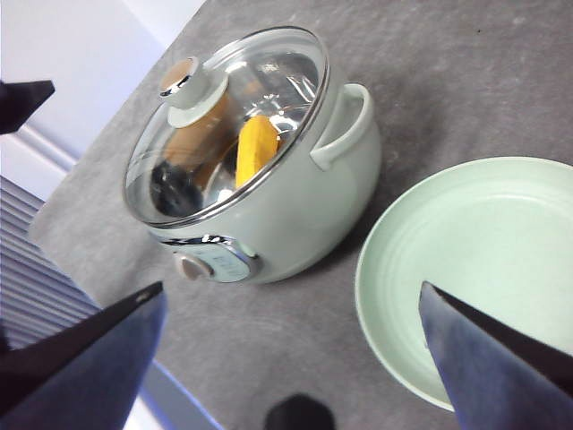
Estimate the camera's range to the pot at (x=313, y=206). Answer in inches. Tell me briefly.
In camera coordinates, the pot at (x=313, y=206) has a depth of 13.4 inches.

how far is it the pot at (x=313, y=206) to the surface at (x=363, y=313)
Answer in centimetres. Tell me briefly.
distance from the pot at (x=313, y=206) to the surface at (x=363, y=313) is roughly 9.7 centimetres

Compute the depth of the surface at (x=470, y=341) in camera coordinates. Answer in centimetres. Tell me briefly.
The surface at (x=470, y=341) is at a depth of 8.6 centimetres.

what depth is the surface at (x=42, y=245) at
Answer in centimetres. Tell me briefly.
The surface at (x=42, y=245) lies at roughly 78.6 centimetres from the camera.

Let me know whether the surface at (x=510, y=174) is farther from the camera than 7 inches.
Yes.

